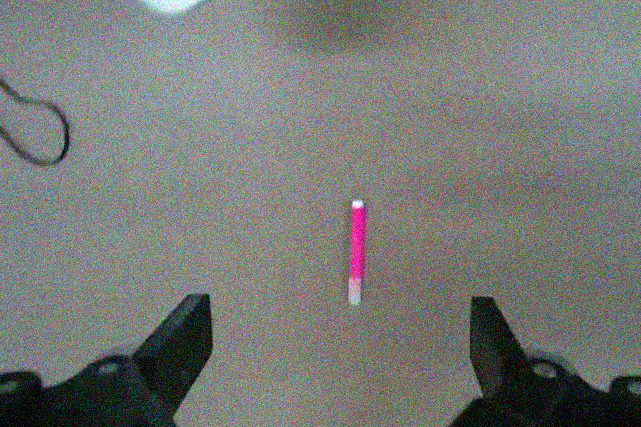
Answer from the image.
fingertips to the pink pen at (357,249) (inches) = 15.7
